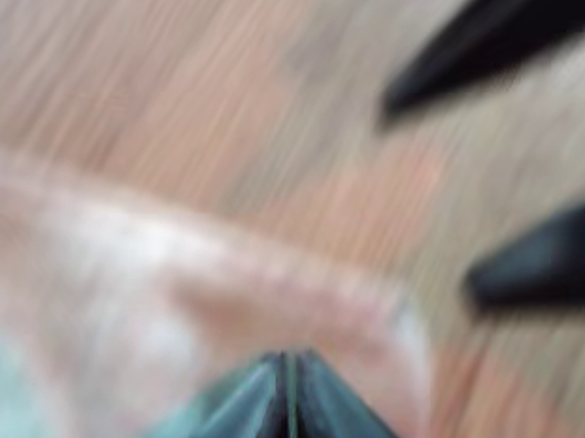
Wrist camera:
Prompt: Is the point at (536, 25) or is the point at (487, 376) the farther one from the camera?
Response: point at (487, 376)

Prompt: I'm wondering how far the point at (429, 289) is from the point at (142, 168). In cm, please.
Response: 6.1

Prompt: How far is the point at (429, 289) from where the picture was taken in cm?
Response: 16.9

Prompt: Tell me whether the point at (112, 114) is closer to the camera than the point at (551, 116).
Response: yes

Prompt: How far does the point at (142, 168) lie from the point of view of this shot in cm?
Response: 16.2

Prompt: Is the point at (217, 112) less than 10cm from the camera?
Response: no

Prompt: How much is the distance from the point at (217, 112) to the point at (487, 376) in cm?
Response: 7.4

